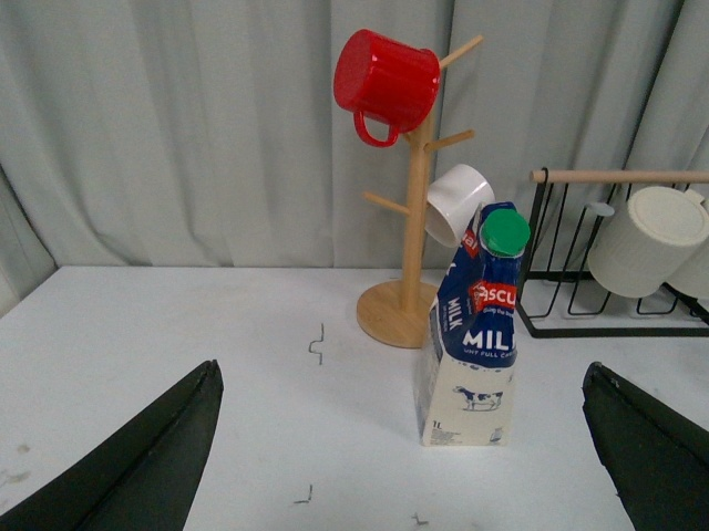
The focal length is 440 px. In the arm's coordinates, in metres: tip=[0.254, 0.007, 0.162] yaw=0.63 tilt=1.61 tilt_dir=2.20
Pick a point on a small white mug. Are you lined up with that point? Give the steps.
Small white mug: pixel (660, 226)
Spot straight below the gripper: below the picture
Gap right in the picture ~ 0.284 m
Gap up in the picture ~ 0.304 m
Picture right, in the arm's axes = (cos(yaw), sin(yaw)) = (cos(0.63), sin(0.63)) = (0.808, 0.589)
Picture up, in the arm's axes = (-sin(yaw), cos(yaw)) = (-0.589, 0.808)
Move = gap right * picture right + gap up * picture up = 0.284 * (0.808, 0.589) + 0.304 * (-0.589, 0.808) = (0.050, 0.413) m
Target = tip + move = (0.254, 0.007) + (0.050, 0.413) = (0.304, 0.420) m
Distance to move = sqrt(0.050**2 + 0.413**2) = 0.416 m
Lined up (within 0.02 m)? 0.416 >= 0.02, so no
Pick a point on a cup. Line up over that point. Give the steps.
Cup: pixel (388, 80)
Spot straight below the gripper: below the picture
Gap right in the picture ~ 0.019 m
Gap up in the picture ~ 0.303 m
Picture right, in the arm's axes = (cos(yaw), sin(yaw)) = (cos(0.63), sin(0.63)) = (0.808, 0.589)
Picture up, in the arm's axes = (-sin(yaw), cos(yaw)) = (-0.589, 0.808)
Move = gap right * picture right + gap up * picture up = 0.019 * (0.808, 0.589) + 0.303 * (-0.589, 0.808) = (-0.163, 0.256) m
Target = tip + move = (0.254, 0.007) + (-0.163, 0.256) = (0.091, 0.263) m
Distance to move = sqrt((-0.163)**2 + 0.256**2) = 0.303 m
Lined up before moving (within 0.02 m)? 0.303 >= 0.02, so no
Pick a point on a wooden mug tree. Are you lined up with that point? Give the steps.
Wooden mug tree: pixel (392, 309)
Spot straight below the gripper: below the picture
Gap right in the picture ~ 0.043 m
Gap up in the picture ~ 0.367 m
Picture right, in the arm's axes = (cos(yaw), sin(yaw)) = (cos(0.63), sin(0.63)) = (0.808, 0.589)
Picture up, in the arm's axes = (-sin(yaw), cos(yaw)) = (-0.589, 0.808)
Move = gap right * picture right + gap up * picture up = 0.043 * (0.808, 0.589) + 0.367 * (-0.589, 0.808) = (-0.181, 0.322) m
Target = tip + move = (0.254, 0.007) + (-0.181, 0.322) = (0.073, 0.329) m
Distance to move = sqrt((-0.181)**2 + 0.322**2) = 0.369 m
Lined up (within 0.02 m)? 0.369 >= 0.02, so no
